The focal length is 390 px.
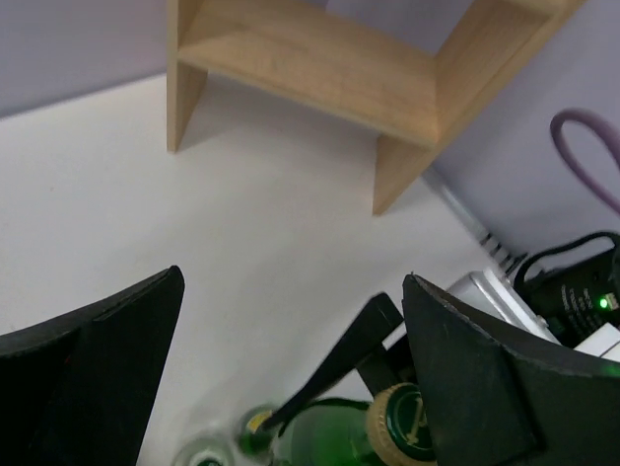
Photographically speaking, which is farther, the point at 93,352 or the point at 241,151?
the point at 241,151

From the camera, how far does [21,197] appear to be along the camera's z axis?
1.790ft

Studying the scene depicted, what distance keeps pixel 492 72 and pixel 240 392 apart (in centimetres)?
52.2

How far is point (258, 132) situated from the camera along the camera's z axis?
0.733 m

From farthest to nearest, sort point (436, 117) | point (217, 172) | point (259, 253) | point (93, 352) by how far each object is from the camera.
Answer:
point (217, 172), point (259, 253), point (436, 117), point (93, 352)

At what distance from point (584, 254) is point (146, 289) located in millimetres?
825

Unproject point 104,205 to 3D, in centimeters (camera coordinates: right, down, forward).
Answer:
(-31.1, -4.1, 58.0)

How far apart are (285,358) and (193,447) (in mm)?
202

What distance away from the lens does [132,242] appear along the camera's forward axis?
1.867 ft

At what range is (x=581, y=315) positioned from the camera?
20.0cm

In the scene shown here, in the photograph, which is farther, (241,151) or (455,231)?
(455,231)

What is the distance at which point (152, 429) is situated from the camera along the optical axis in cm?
47.5

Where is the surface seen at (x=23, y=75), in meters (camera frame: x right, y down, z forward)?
(-0.425, -0.233, 0.562)

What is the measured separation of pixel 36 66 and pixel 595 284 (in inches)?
28.23

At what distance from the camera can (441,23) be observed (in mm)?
715

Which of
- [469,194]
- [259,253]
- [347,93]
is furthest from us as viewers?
[469,194]

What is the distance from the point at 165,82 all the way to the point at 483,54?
1.784 ft

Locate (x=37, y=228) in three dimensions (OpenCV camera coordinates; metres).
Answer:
(-0.383, -0.006, 0.535)

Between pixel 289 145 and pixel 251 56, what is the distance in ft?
0.798

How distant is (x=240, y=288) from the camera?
590 millimetres

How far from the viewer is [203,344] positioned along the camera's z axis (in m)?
0.539

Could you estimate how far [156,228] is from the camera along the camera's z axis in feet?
1.935

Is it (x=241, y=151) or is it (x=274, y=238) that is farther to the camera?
(x=241, y=151)
